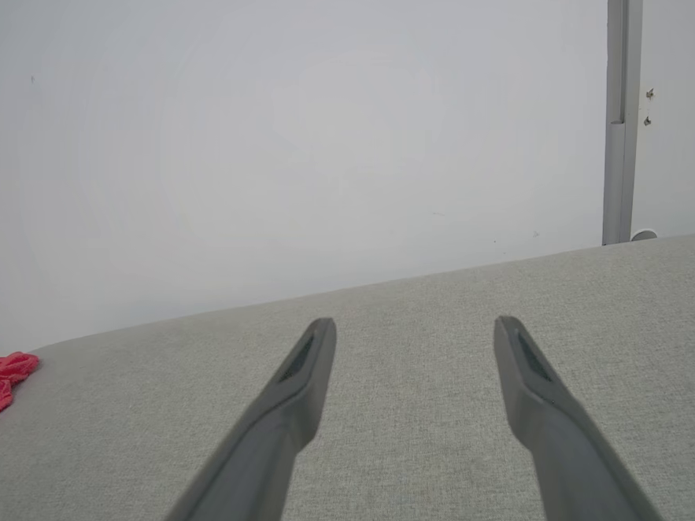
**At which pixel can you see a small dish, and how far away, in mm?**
I can't spot any small dish.

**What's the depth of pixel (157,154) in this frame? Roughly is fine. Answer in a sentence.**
The distance from the camera to pixel (157,154) is 593 millimeters.

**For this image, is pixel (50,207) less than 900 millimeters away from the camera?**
yep

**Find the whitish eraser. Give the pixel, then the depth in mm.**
No whitish eraser in view, so I can't say.

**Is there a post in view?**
yep

